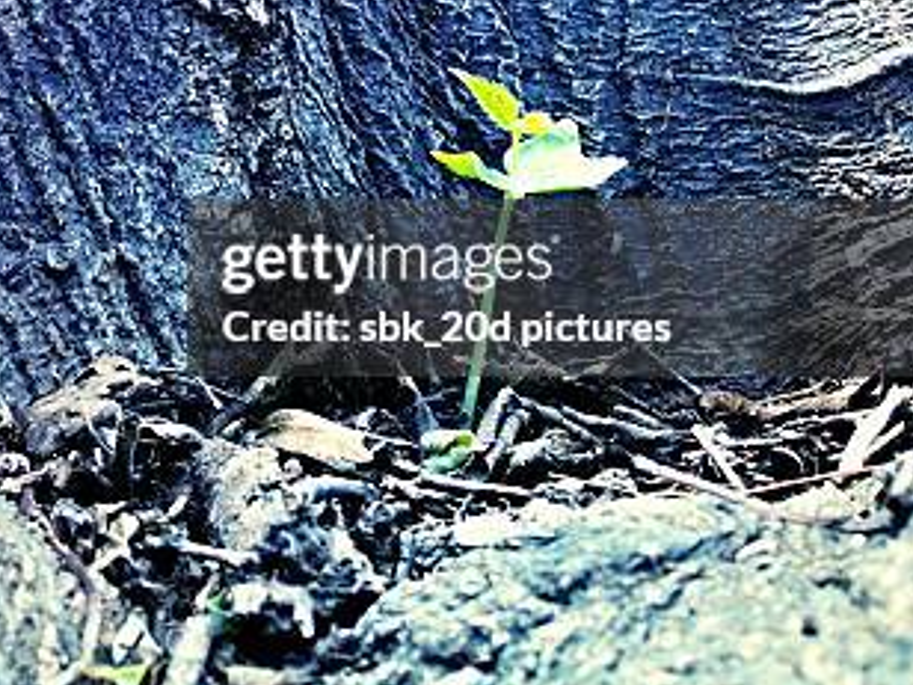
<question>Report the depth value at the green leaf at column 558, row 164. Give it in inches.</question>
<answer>About 27.0 in</answer>
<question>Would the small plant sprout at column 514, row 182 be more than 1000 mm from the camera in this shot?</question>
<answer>No</answer>
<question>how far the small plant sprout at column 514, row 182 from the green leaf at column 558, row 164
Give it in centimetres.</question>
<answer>About 1.2 cm</answer>
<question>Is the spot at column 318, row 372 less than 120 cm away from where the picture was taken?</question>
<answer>Yes</answer>
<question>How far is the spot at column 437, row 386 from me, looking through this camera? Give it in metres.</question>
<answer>About 0.714 m</answer>
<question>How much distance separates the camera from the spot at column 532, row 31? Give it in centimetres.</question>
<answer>About 75.1 cm</answer>
